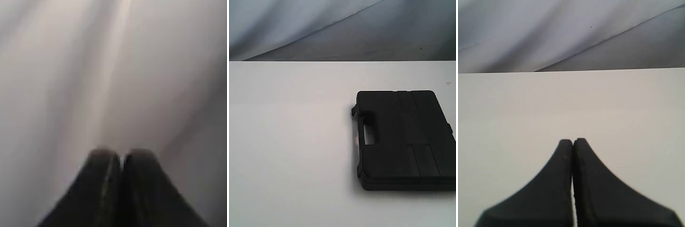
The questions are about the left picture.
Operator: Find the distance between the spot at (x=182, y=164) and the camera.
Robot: 104 centimeters.
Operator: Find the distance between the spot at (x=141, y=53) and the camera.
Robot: 100 centimeters.
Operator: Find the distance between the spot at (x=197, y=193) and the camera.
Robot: 105 centimeters.
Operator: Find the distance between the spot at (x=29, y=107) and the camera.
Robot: 100 centimeters.
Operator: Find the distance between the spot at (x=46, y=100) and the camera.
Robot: 100 centimeters.
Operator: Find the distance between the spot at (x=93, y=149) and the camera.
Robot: 102 centimeters.
